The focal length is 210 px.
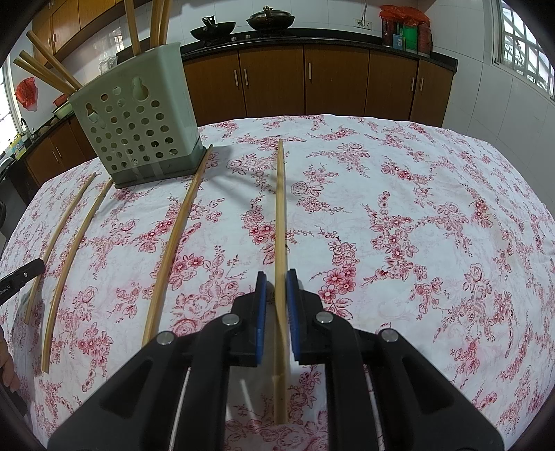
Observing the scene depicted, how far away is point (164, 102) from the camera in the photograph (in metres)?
0.153

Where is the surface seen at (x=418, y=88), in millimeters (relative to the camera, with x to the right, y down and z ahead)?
(1006, -975, 1010)

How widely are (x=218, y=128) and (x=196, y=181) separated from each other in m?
0.139

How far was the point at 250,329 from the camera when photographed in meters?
0.076

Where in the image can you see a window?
[520, 45]

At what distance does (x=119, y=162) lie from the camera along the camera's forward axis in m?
0.196

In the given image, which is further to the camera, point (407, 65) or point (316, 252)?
point (407, 65)

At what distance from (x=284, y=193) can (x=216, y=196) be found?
6.4 cm

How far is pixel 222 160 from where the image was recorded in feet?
0.764

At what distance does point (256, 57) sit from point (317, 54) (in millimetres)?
359

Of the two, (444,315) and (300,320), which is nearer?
(300,320)

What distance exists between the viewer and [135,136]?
175 mm

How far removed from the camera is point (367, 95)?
3.687 ft

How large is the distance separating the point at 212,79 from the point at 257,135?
115.2cm

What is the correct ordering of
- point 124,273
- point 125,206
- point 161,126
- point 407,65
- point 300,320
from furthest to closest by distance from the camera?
point 407,65, point 125,206, point 161,126, point 124,273, point 300,320

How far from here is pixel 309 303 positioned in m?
0.091

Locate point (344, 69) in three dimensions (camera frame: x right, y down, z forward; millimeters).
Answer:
(422, -968, 1003)

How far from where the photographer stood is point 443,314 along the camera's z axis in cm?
10.3
